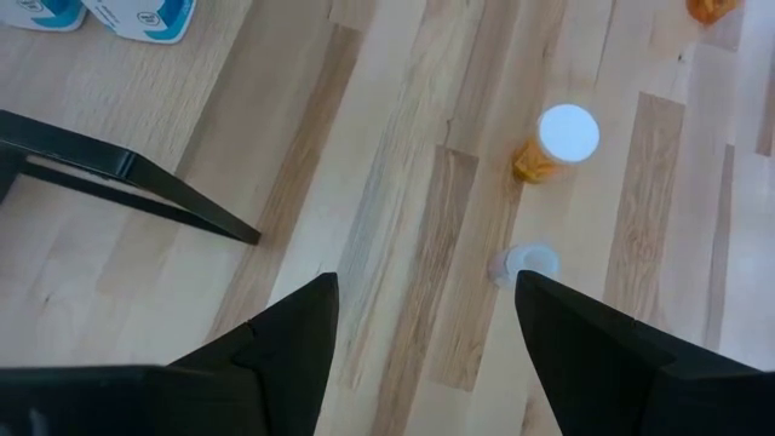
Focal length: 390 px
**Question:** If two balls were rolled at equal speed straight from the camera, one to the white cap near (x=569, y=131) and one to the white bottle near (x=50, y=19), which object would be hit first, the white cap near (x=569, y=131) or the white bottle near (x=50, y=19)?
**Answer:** the white bottle

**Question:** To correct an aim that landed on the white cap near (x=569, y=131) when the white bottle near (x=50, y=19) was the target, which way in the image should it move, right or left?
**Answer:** left

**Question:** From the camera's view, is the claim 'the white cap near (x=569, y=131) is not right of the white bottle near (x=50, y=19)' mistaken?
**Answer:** yes

